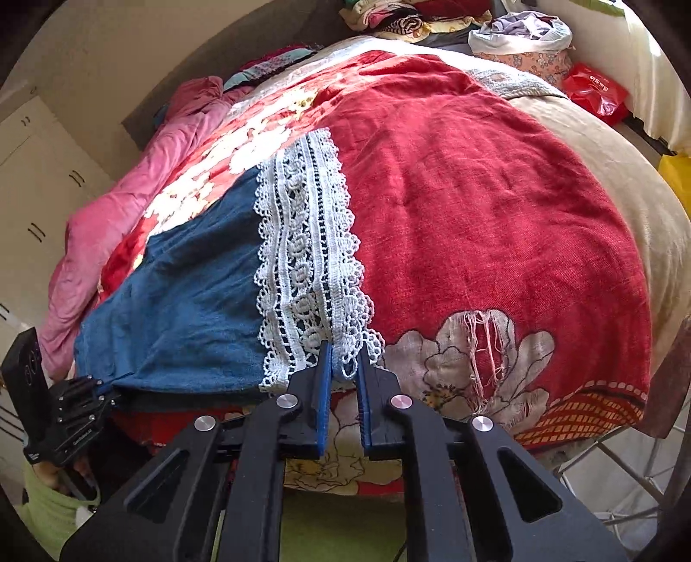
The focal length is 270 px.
> Depth of the spot at (538,307) from the viewer? Tell me briefly.
Its depth is about 9.8 centimeters.
> Depth of the spot at (200,339) from the viewer? Tell me briefly.
Its depth is about 16.4 centimeters.
> Depth of the spot at (427,317) from the viewer? Tell me briefly.
Its depth is about 12.1 centimeters.
> Depth of the spot at (217,117) from the viewer? Tell me briefly.
Its depth is about 93.4 centimeters.
> Depth of the spot at (280,349) from the viewer? Tell me briefly.
Its depth is about 13.9 centimeters.
